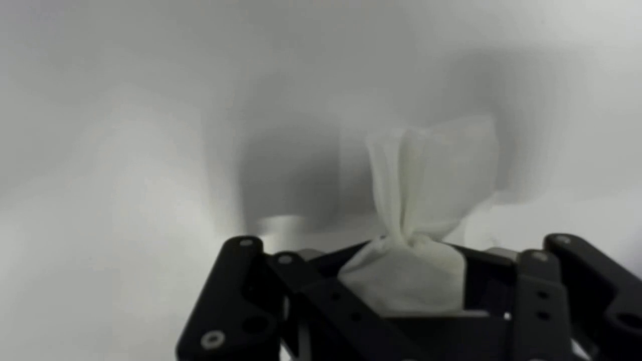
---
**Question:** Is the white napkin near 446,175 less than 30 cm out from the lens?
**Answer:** Yes

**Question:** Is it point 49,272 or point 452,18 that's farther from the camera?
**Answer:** Point 49,272, by depth.

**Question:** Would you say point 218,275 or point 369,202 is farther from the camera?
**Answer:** Point 369,202 is more distant.

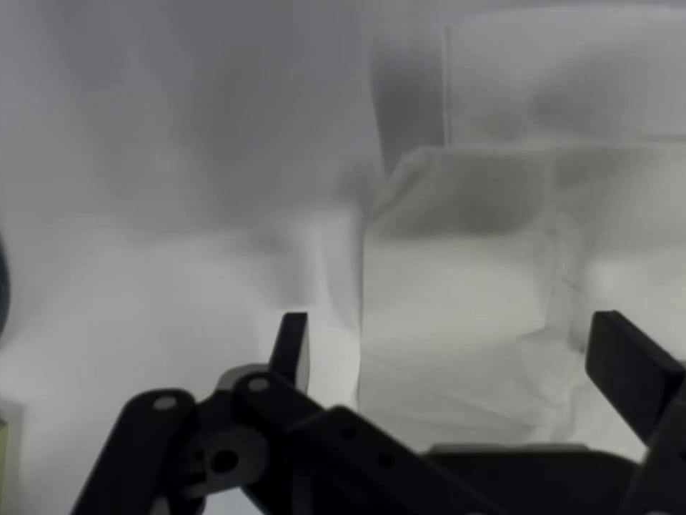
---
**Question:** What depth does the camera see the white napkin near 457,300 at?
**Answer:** Its depth is about 17.3 cm.

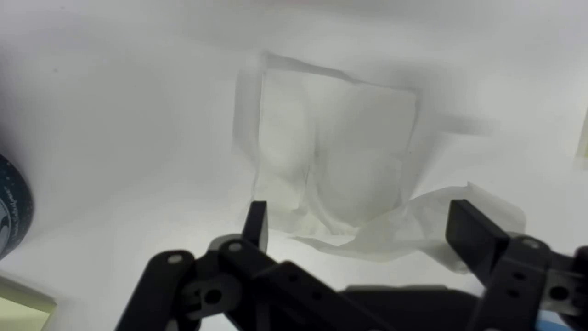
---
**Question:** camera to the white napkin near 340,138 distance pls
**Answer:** Approximately 25.6 cm.

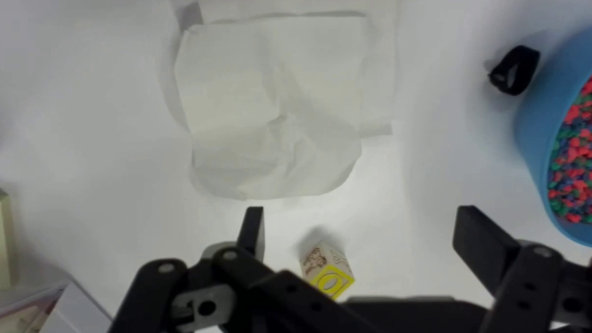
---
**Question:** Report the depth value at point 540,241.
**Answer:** 34.7 cm from the camera.

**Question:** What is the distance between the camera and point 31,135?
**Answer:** Around 23.4 cm.

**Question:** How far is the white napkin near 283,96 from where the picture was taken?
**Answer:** 23.8 cm from the camera.

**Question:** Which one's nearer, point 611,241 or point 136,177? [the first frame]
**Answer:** Point 136,177, by the look of it.

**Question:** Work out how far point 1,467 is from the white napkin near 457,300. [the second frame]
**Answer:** Roughly 18.3 cm in a straight line.

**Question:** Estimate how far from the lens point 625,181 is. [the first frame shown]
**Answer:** Point 625,181 sits about 17.2 cm away.

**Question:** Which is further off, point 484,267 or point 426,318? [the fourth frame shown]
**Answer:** Probably point 484,267.

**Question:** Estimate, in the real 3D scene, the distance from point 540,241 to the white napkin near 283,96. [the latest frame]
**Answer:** Roughly 29.4 cm in a straight line.

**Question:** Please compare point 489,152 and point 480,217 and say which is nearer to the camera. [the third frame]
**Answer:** That would be point 480,217.

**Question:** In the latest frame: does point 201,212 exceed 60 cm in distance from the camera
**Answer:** No

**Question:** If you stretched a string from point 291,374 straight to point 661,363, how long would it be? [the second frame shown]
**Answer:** Close to 8.9 cm.

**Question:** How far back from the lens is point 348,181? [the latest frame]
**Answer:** I'd estimate 28.4 cm.

